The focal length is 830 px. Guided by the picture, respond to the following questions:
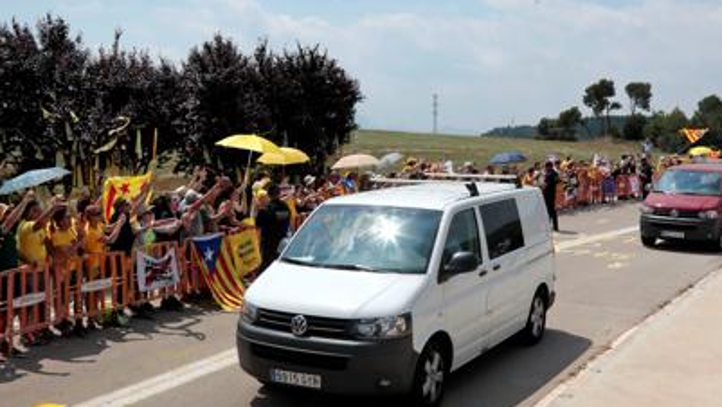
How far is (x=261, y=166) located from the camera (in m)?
29.5

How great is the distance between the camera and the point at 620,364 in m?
9.32

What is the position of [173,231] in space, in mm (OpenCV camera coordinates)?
(-2839, 424, 12575)

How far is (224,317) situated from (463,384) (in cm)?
432

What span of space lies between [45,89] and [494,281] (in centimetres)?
1828

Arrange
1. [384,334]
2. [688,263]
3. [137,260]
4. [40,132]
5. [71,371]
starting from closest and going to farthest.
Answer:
[384,334]
[71,371]
[137,260]
[688,263]
[40,132]

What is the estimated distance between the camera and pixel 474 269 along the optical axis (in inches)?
326

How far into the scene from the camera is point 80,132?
75.5ft

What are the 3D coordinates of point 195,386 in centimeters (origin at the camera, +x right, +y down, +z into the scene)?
(-171, 188, 851)

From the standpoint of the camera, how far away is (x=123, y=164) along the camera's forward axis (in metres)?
25.3

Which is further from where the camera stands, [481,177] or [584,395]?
[481,177]

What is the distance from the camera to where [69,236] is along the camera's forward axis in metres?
10.6

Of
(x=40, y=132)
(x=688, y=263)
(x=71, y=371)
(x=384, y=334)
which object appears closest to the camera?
(x=384, y=334)

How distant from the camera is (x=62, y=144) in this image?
77.2 feet

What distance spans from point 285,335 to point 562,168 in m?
25.4

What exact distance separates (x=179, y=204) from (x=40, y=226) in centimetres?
377

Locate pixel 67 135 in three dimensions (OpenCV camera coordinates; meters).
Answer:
(-8.26, -1.90, 23.36)

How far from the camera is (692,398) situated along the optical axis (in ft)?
26.7

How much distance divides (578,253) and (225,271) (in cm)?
921

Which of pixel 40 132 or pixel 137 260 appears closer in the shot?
pixel 137 260

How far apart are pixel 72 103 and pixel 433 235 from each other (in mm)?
17766

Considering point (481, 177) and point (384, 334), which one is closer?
point (384, 334)

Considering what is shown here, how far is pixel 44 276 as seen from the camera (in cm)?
1021
